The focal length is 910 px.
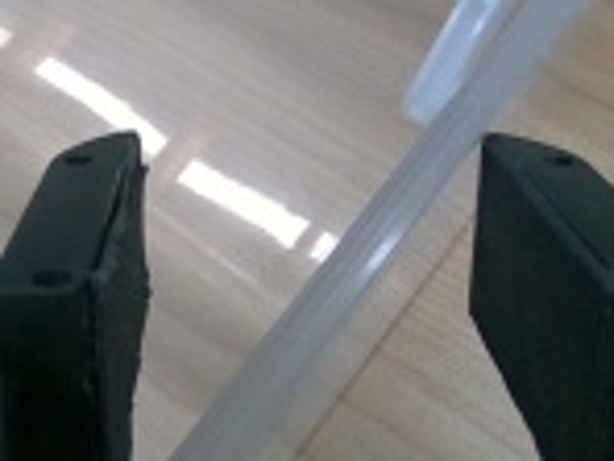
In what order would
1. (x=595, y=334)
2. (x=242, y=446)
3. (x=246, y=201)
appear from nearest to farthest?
(x=595, y=334) < (x=242, y=446) < (x=246, y=201)

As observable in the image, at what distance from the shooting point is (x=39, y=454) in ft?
0.25

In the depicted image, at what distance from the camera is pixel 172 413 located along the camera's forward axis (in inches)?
7.17

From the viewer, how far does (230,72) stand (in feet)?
0.72

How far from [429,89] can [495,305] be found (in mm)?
133

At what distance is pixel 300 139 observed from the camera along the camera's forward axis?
213 millimetres

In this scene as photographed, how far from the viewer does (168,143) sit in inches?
8.30

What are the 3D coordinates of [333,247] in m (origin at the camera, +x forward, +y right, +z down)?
(0.201, 0.006, 0.003)

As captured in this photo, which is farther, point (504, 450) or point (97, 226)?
point (504, 450)

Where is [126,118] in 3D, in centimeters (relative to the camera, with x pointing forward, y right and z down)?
(21.3, -4.3, -2.7)

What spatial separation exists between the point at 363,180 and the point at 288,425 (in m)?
0.06

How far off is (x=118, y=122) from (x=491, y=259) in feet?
0.44

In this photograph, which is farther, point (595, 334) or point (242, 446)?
point (242, 446)

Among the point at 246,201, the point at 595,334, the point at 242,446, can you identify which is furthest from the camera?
the point at 246,201

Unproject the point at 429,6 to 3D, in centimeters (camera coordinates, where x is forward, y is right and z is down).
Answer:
(23.4, 3.2, -5.9)

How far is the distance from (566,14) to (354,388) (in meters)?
0.12

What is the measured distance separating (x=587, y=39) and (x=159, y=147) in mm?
112

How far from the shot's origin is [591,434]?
7.9 centimetres

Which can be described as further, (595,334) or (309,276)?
(309,276)

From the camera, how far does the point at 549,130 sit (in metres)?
0.22

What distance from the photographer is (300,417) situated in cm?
18.4

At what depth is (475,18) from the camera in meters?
0.23

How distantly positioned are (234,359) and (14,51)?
0.318 ft
